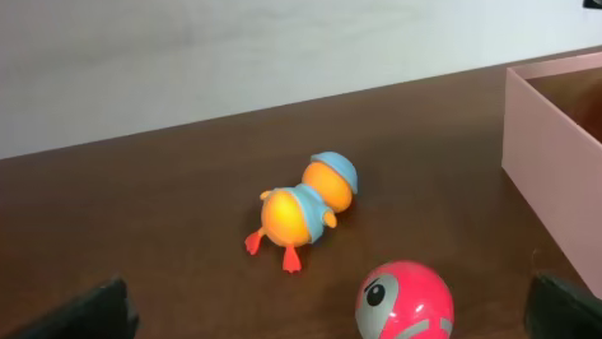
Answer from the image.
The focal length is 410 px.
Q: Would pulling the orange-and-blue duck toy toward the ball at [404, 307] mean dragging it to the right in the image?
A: yes
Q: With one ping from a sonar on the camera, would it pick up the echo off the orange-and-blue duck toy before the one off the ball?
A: no
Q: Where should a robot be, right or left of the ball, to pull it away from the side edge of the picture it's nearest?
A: left
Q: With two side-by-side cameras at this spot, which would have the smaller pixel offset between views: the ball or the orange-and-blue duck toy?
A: the orange-and-blue duck toy
